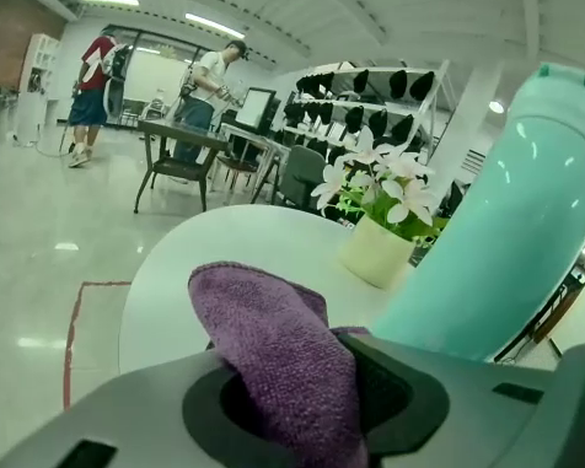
**Can you see whether the surface at (343,93) or the surface at (411,114) is farther from the camera?**
The surface at (343,93).

**Can you see whether the surface at (466,135) or the surface at (298,136) is farther from the camera?**
The surface at (298,136).

**Is the surface at (380,120) nearer than 3 metres to the camera or not?**
Yes.

**Distance of the surface at (454,120) from the lens?**
1.17 metres.

**For this image, determine the depth of the surface at (357,109).**
1.46 metres.

